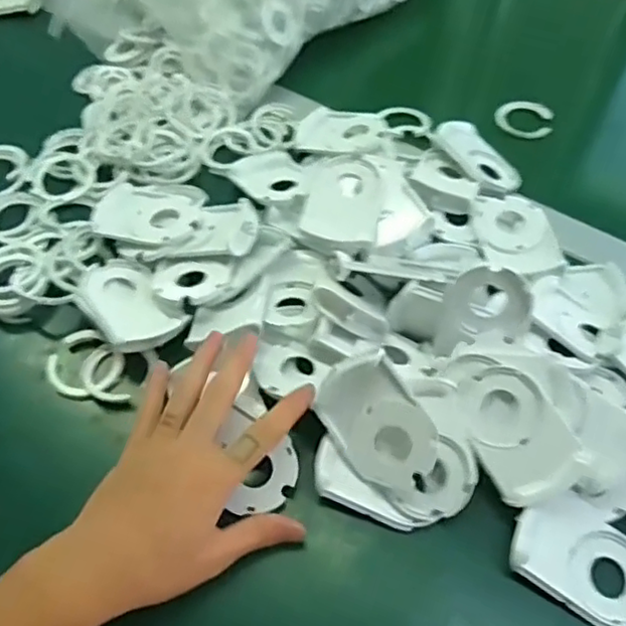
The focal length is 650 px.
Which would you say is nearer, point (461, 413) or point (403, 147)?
point (461, 413)

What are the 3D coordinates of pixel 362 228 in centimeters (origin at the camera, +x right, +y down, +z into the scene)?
(3.9, -6.6, 51.1)

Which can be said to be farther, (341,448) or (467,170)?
(467,170)

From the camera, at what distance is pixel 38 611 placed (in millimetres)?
321

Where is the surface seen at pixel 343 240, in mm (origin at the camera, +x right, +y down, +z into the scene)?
(24, -57, 510)

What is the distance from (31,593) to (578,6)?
80.66 inches

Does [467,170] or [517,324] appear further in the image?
[467,170]

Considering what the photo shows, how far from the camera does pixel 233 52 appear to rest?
648 millimetres

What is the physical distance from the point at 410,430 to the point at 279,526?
0.317 ft

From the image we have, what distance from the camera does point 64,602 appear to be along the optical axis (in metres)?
0.326

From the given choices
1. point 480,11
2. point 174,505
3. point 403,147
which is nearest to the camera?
point 174,505

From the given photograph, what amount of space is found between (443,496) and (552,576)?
0.075 metres

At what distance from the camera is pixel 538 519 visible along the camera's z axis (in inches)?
15.50

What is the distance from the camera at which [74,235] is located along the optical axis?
20.77 inches

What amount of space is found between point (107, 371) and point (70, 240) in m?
0.126

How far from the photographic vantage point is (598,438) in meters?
0.418

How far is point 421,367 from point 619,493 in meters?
0.146

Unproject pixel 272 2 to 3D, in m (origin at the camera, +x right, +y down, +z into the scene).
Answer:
(-0.040, -0.306, 0.641)

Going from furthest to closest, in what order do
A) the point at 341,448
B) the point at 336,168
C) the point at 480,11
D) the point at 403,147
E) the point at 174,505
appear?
the point at 480,11
the point at 403,147
the point at 336,168
the point at 341,448
the point at 174,505

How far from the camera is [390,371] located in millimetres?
399

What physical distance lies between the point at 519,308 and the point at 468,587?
0.175 metres

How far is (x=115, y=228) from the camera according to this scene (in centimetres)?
50.8

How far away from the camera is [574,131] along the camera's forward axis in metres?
2.164
